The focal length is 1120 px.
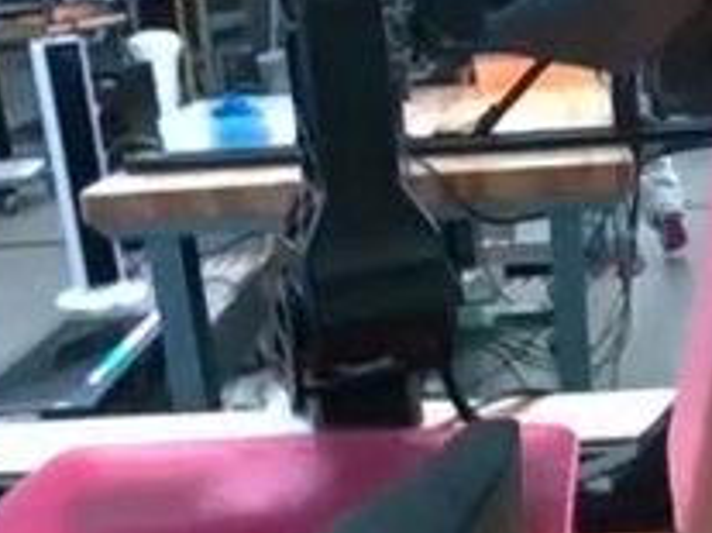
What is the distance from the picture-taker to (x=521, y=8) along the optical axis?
124mm

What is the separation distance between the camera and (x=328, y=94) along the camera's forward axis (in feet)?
1.712

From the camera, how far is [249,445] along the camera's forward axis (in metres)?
0.570

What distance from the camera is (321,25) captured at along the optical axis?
20.22 inches

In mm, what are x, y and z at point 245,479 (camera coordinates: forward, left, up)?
(570, 51, -104)

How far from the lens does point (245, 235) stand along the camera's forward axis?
1.760 meters

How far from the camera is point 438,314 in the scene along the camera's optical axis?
0.545 m

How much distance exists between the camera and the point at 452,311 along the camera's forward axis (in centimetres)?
54.8

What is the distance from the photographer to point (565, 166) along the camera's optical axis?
164.3 centimetres

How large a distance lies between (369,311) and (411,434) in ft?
0.226

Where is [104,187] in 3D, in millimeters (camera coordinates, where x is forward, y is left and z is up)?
(1771, 355, 116)

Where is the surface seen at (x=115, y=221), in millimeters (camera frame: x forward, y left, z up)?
(1756, 338, 65)

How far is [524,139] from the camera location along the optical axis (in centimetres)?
174.8
